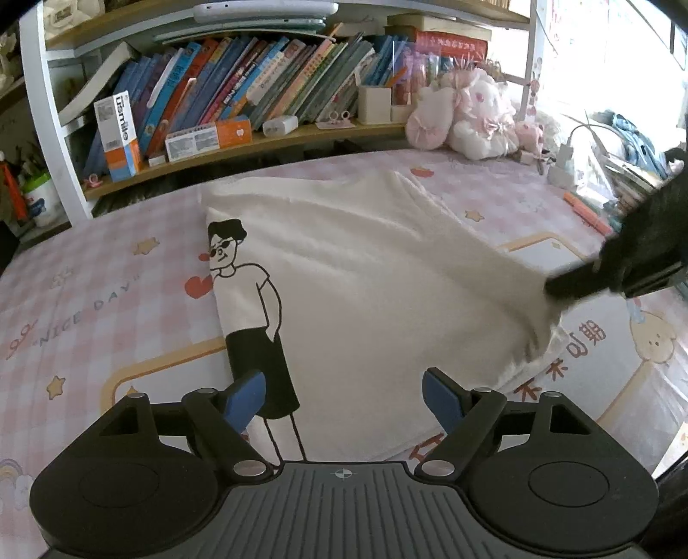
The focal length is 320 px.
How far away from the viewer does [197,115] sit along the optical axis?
0.448 metres

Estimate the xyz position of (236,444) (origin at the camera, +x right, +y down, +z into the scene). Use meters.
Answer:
(-0.025, 0.034, 0.067)

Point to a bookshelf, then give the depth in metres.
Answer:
[258, 99], 0.480 metres

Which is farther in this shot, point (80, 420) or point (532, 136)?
point (532, 136)

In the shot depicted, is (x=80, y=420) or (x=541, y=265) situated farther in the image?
(x=541, y=265)

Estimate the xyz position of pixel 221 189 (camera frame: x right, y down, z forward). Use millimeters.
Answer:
(-140, -122, 335)

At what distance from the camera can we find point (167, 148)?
0.417 metres

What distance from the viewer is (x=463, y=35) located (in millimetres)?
486

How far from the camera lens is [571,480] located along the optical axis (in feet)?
0.154

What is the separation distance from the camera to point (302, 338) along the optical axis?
229mm

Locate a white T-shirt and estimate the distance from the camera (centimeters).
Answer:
(379, 301), 24.8 centimeters

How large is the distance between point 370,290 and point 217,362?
0.129 metres

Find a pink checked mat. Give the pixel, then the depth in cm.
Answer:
(86, 301), 26.7 cm

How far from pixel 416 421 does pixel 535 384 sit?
10.0 centimetres

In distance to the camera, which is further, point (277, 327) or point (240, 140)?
point (240, 140)

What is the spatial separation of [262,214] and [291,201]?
0.033 m

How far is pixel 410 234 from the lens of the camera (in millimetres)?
293

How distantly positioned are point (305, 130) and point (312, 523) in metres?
0.575

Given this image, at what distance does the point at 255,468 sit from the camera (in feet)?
0.194

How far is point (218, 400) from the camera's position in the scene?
0.312 feet
